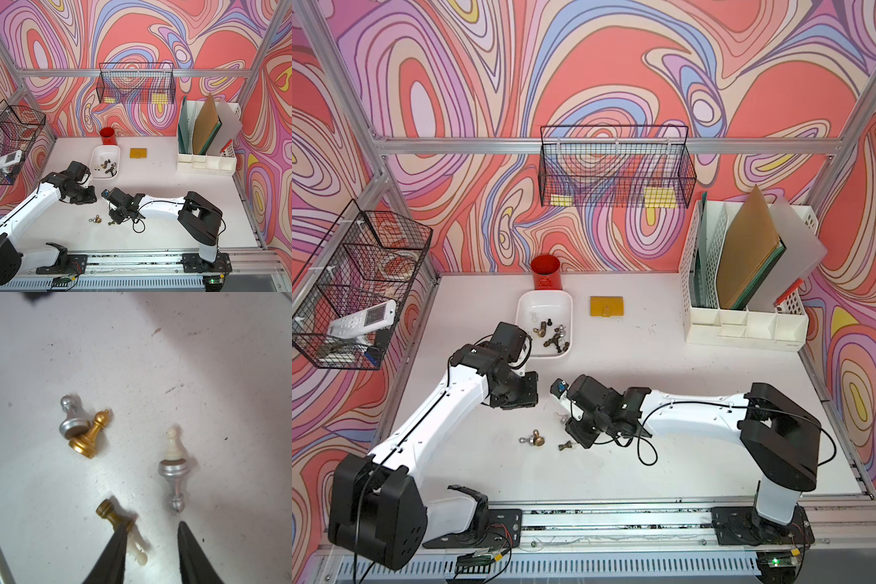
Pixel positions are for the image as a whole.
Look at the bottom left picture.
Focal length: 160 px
Q: In the image seen by the wrist camera, must the arm shift upward or downward to aim at the white pawn at (173,446)?
A: up
Q: Would the tool's pointing direction hit within 3 centimetres of the silver bishop at (174,479)? Yes or no?
A: yes
Q: I need the approach-axis distance from the fingertips to the white pawn at (173,446). Answer in centimetres.
A: about 5.4 centimetres
Q: whats the distance gripper tips -> the bronze rook at (111,512)
Answer in centimetres.
A: about 5.4 centimetres
Q: Quick check: fingertips to the silver bishop at (174,479), along the approach axis, how far? Answer in centimetres.
A: about 3.5 centimetres
Q: How far to the side of the end effector does the white pawn at (173,446) lie? Answer in centimetres.
A: right 1.5 centimetres
